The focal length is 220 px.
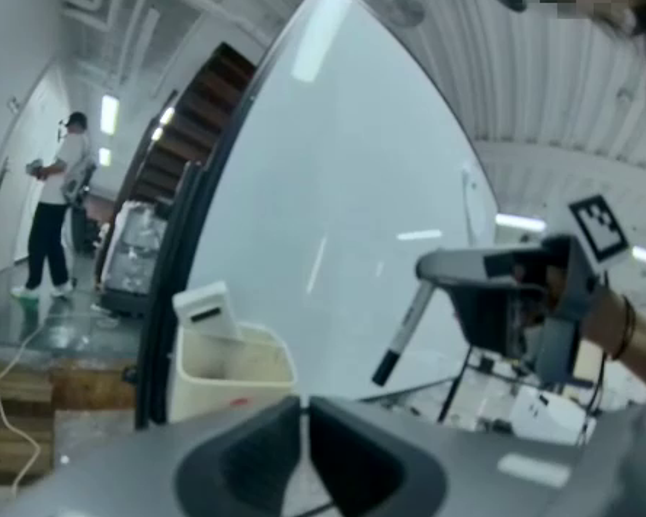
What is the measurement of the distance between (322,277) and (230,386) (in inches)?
8.43

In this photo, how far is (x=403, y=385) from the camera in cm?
53.9

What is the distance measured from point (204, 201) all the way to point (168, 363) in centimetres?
20.1

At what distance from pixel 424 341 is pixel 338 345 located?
0.342 m

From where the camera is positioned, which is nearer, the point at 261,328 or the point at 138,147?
the point at 261,328

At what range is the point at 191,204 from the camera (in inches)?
8.71

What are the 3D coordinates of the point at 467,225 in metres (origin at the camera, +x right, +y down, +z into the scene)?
(0.500, -0.125, 0.702)

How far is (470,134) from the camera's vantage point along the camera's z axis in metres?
1.901

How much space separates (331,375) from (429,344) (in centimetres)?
39.2

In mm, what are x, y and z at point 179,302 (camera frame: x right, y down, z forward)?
(-138, 40, 183)

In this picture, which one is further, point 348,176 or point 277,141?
point 348,176

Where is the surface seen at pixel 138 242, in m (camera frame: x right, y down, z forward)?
(-1.759, -0.206, 1.717)

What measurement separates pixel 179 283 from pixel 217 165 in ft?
0.481

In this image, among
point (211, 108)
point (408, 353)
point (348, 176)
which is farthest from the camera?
point (211, 108)

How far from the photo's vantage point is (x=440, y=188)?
0.559 m

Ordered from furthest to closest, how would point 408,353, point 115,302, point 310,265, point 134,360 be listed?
point 115,302
point 134,360
point 408,353
point 310,265

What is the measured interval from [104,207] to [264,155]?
17.091 ft

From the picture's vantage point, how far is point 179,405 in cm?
13.9

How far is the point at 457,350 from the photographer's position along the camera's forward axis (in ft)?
2.594

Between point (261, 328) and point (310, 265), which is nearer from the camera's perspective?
point (261, 328)

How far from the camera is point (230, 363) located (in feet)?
0.686

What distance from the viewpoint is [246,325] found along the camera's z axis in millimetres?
268

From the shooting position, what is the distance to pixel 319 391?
353mm
